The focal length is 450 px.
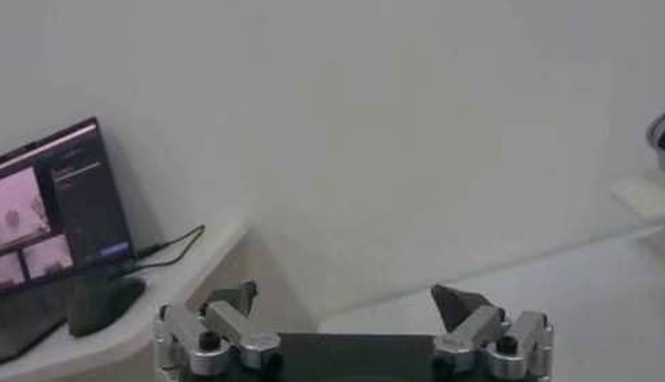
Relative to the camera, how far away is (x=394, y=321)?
2.231 ft

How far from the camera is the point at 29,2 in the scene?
707mm

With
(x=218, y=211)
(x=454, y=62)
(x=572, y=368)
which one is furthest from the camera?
(x=218, y=211)

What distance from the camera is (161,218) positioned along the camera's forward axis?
2.554 feet

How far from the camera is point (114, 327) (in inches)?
19.37

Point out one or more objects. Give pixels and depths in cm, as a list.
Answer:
- laptop [39,217]: 76.9 cm

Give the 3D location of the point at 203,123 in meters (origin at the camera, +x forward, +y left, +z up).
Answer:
(0.720, 0.207, 0.108)

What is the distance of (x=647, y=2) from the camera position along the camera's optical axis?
0.585m

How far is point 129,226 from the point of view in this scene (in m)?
0.792

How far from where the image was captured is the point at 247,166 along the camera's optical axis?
28.66 inches

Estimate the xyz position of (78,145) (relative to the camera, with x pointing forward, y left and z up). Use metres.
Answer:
(0.738, 0.421, 0.075)

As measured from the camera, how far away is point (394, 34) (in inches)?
25.22

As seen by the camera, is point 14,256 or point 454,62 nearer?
point 454,62

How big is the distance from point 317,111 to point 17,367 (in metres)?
0.492

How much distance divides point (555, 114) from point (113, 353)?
2.064ft

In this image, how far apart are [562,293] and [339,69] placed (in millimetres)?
434

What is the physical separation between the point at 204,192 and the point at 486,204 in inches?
17.76

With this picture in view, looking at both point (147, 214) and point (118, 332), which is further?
point (147, 214)
